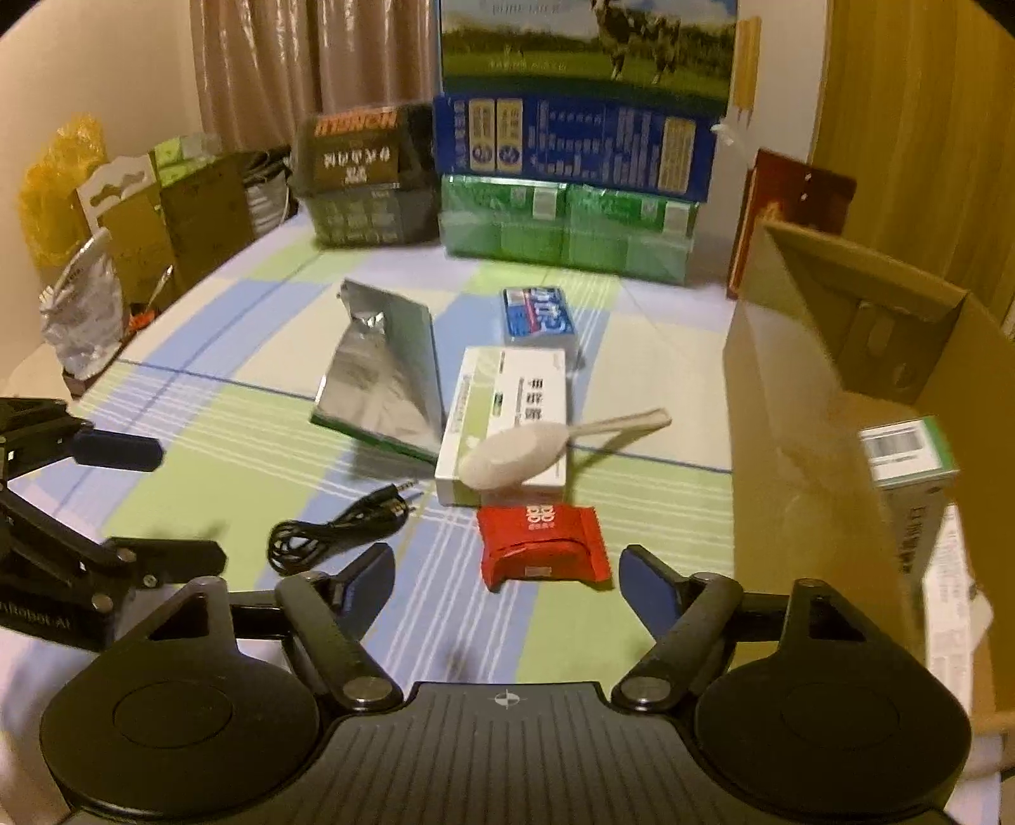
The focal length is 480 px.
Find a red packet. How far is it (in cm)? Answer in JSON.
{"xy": [540, 539], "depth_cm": 22.6}
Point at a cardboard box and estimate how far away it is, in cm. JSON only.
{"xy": [844, 339], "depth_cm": 30.9}
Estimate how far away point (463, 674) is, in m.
0.198
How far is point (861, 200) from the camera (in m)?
0.468
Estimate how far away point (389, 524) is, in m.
0.257
